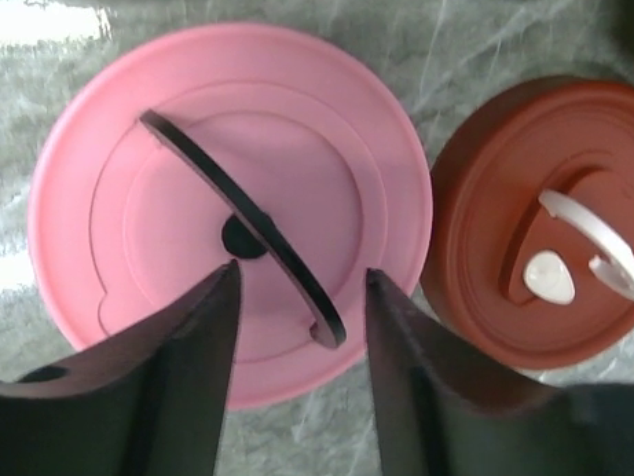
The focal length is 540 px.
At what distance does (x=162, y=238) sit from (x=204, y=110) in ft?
0.130

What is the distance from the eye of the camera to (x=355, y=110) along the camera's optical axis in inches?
6.29

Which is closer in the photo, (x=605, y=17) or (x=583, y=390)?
(x=583, y=390)

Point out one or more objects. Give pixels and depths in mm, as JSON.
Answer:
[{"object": "pink lid", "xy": [110, 237], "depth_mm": 155}, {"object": "brown lid", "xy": [491, 197], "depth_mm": 188}]

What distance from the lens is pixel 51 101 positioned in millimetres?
155

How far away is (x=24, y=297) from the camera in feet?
0.557

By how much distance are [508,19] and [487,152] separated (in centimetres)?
4.9

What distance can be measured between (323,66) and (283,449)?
5.78 inches

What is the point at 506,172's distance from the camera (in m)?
0.187

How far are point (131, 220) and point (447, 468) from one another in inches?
4.82

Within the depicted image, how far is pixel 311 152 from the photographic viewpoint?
6.41 inches

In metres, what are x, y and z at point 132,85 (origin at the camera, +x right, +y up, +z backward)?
(-0.049, 0.040, -0.142)

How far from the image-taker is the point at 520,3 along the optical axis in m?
0.185

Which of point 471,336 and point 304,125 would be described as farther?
point 471,336

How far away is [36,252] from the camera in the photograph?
5.84 inches

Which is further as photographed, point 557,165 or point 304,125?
point 557,165

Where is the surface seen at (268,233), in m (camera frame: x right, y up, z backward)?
(-0.011, 0.001, -0.127)

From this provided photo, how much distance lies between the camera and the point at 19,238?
164 mm
